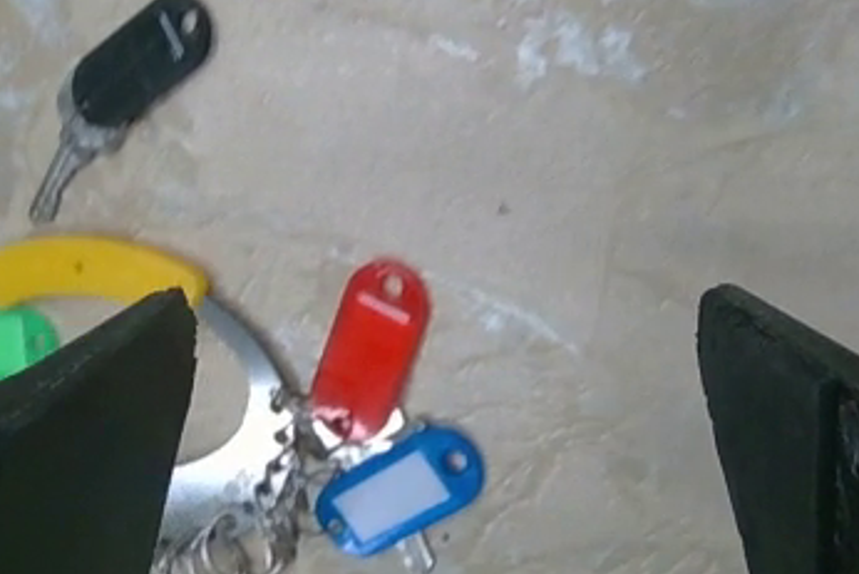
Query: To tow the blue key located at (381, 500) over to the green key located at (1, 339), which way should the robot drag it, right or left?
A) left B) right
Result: A
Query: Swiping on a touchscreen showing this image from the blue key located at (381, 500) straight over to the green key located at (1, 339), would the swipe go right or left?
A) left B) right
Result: A
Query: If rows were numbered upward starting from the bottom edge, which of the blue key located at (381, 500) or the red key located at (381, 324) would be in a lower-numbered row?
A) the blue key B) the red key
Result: A
